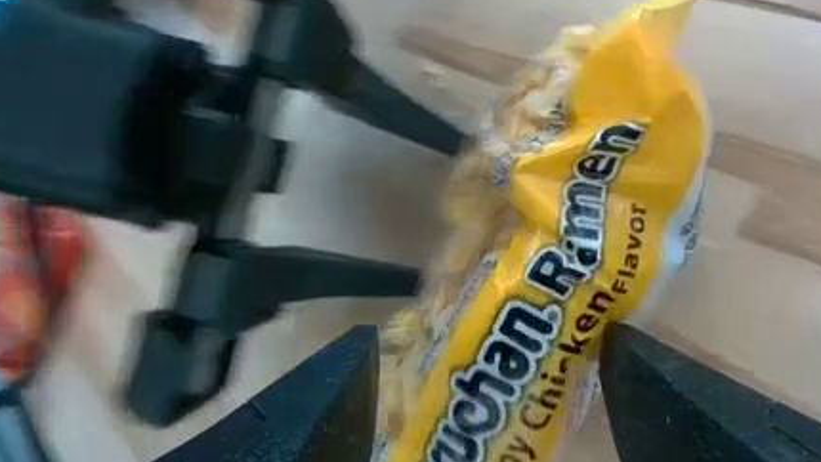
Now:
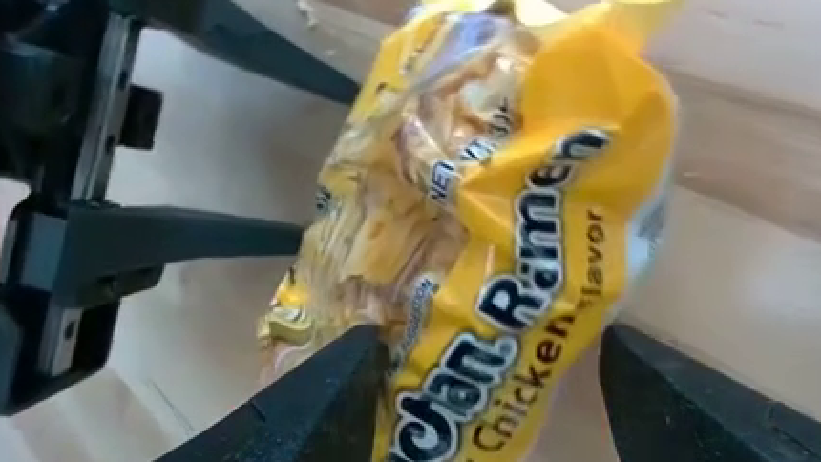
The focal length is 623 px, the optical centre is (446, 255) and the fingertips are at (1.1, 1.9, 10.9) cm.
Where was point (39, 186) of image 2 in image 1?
[206, 229]
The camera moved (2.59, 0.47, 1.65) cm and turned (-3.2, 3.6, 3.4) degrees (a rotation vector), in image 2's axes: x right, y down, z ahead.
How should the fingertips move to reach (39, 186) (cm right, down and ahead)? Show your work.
Match in image 1: (206, 229)
Lens distortion: small
With the camera's turn undone = (206, 229) rotated by (3.2, -3.6, -3.4) degrees = (157, 209)
Shift in x = 157 - 39 = 118 px
Pixels from centre = 157 - 446 = -289 px
Depth = (focal length * move right - pixels from centre * move ahead) / shift = (623 * 2.59 - (-289) * 1.65) / 118 = (1613.57 - (-476.85)) / 118 = 2090.42 / 118 = 17.7 cm
Right of the camera = (x - centre x) * depth / focal length = (39 - 446) * 17.7 / 623 = -11.6 cm
Down from the camera = (y - centre y) * depth / focal length = (186 - 255) * 17.7 / 623 = -2.0 cm
Offset = (right, down, depth) - fingertips = (-11.6, -2.0, 17.7) - (1.1, 1.9, 10.9) = (-12.7, -3.9, 6.8) cm
Between the fingers? no
